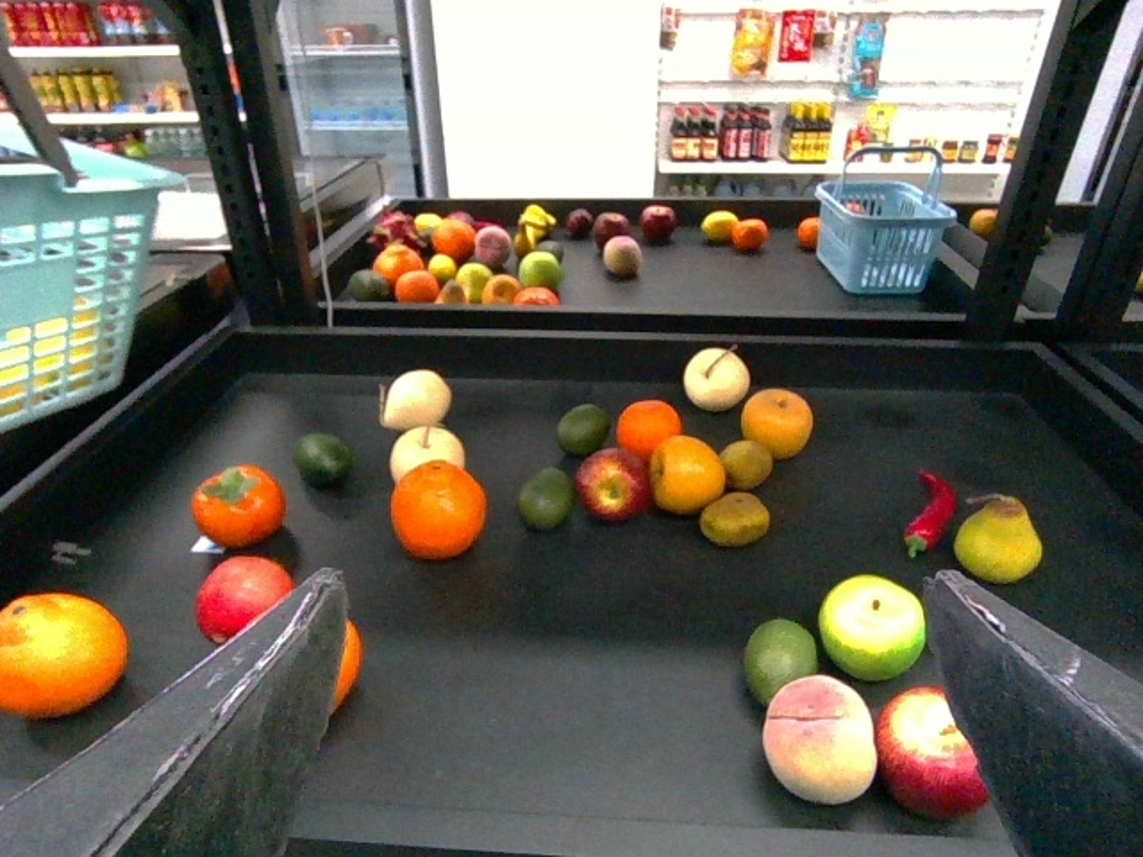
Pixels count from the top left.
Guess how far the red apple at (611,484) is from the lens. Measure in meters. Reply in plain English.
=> As far as I can tell, the red apple at (611,484) is 0.742m from the camera.
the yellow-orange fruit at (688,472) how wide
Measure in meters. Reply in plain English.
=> The true width of the yellow-orange fruit at (688,472) is 0.083m.
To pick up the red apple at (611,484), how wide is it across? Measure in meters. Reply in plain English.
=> Measured across, the red apple at (611,484) comes to 0.078m.
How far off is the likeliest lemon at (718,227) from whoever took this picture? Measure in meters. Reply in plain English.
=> Seen from the camera, the likeliest lemon at (718,227) lies at a depth of 1.667m.
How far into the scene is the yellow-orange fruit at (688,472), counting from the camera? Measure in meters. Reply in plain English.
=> In this image, the depth of the yellow-orange fruit at (688,472) is roughly 0.756m.
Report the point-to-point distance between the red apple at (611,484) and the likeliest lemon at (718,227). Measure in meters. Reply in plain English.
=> The red apple at (611,484) and the likeliest lemon at (718,227) sit about 1.115m from each other.
